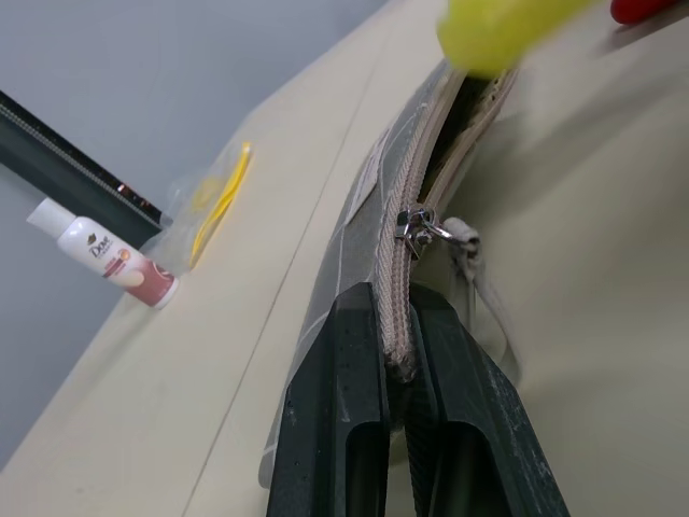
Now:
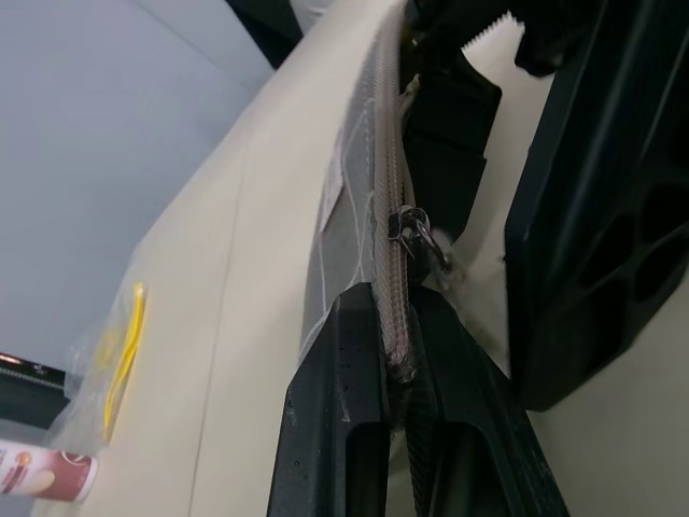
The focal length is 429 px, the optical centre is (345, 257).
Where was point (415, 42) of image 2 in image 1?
moved
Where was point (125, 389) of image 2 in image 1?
[215, 229]
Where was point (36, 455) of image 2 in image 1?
[133, 255]
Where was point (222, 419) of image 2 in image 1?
[309, 267]
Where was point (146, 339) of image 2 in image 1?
[245, 192]
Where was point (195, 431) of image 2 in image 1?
[279, 273]
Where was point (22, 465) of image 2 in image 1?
[122, 259]
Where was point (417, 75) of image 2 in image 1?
moved
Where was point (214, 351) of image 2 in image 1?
[314, 210]
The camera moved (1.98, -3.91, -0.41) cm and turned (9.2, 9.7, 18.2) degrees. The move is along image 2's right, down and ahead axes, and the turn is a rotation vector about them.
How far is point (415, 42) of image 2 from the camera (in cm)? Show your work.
Match in image 1: it moved, so can't triangulate
Estimated depth ≈ 11.4 cm
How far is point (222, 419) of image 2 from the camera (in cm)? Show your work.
Match in image 1: (309, 267)
Lens distortion: small
With the camera's turn undone = (309, 267) rotated by (-9.2, -9.7, -18.2) degrees = (250, 360)
Parallax in y = 360 - 419 = -59 px
Pixels from centre = 360 - 257 = 103 px
Depth = (focal length · move down - pixels from centre · move ahead) / parallax = (429 · (-3.91) - 103 · (-0.41)) / (-59) = (-1677.39 - (-42.23)) / (-59) = -1635.16 / (-59) = 27.7 cm
